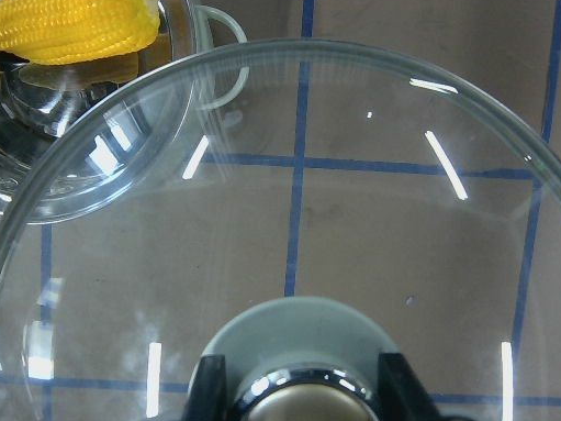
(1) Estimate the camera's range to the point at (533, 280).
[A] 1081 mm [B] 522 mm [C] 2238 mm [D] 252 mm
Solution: [B]
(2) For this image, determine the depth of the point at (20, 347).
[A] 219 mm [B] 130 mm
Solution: [A]
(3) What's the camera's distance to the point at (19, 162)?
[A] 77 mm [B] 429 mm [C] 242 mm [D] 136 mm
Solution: [B]
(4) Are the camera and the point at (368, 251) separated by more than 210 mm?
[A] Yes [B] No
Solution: [A]
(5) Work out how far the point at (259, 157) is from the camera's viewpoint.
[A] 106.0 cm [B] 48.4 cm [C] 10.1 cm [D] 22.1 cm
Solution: [B]
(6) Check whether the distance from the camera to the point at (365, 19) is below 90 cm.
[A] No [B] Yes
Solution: [B]
